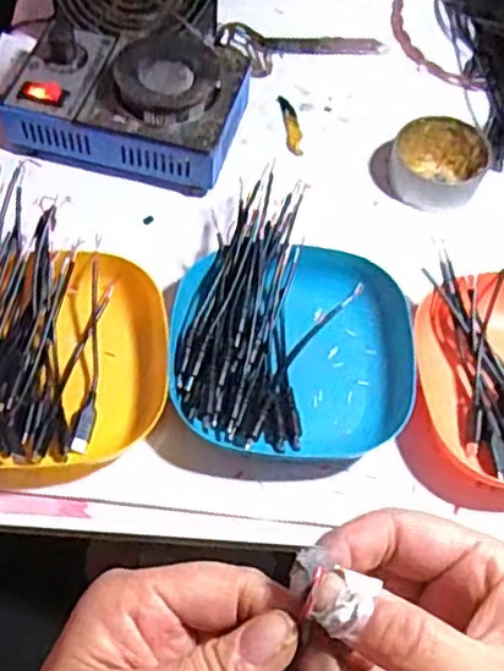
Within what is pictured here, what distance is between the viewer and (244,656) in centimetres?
21.7

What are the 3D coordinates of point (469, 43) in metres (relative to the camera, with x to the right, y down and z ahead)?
(0.168, -0.225, 0.626)

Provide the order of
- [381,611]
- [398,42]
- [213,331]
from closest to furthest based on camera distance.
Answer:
[381,611]
[213,331]
[398,42]

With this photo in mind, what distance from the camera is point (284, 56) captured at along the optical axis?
0.609 metres

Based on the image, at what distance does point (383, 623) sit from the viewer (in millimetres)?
210

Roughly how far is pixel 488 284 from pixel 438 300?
3.1 centimetres

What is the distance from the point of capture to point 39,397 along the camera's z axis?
0.425m

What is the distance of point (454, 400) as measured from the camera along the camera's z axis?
0.443 meters

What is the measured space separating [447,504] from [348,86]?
1.093ft

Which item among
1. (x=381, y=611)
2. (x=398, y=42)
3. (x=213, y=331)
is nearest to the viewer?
(x=381, y=611)

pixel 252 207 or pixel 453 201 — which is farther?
pixel 453 201

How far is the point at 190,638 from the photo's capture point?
23.1 centimetres

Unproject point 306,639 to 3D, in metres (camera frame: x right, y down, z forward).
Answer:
(0.016, 0.091, 0.217)

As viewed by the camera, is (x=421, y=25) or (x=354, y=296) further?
(x=421, y=25)

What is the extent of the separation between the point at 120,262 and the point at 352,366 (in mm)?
154

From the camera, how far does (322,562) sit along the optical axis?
8.84 inches

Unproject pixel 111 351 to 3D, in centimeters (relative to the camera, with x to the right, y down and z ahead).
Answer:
(-8.5, 1.0, 45.2)

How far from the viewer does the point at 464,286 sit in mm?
461

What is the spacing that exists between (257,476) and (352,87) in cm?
32.5

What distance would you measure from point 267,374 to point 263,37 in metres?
0.308

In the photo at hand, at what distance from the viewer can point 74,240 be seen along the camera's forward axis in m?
0.456

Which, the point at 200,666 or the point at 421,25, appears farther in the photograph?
the point at 421,25

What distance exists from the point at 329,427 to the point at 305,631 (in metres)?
0.220
